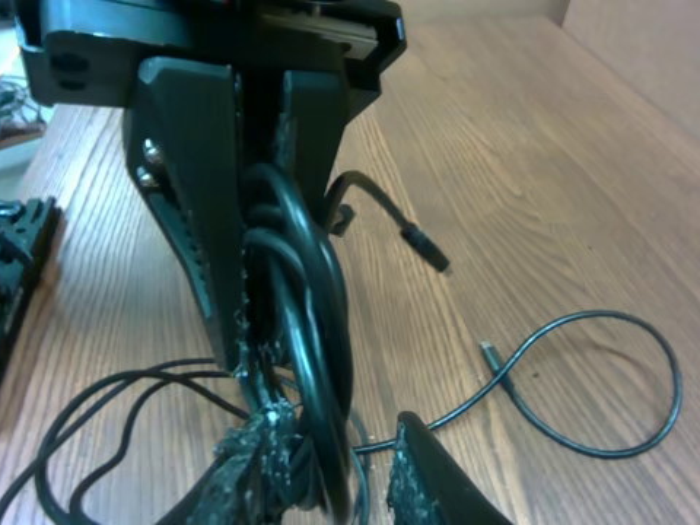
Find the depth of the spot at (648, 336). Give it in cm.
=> About 38.6cm.
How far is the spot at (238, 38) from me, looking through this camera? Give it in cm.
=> It's 11.0cm away.
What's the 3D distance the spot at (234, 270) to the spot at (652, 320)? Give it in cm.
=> Straight line: 40.1cm.
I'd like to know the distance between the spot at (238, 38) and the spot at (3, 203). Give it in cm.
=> Around 45.6cm, point to point.
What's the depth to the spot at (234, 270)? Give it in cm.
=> The depth is 11.7cm.
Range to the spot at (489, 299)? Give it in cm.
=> It's about 41.1cm away.
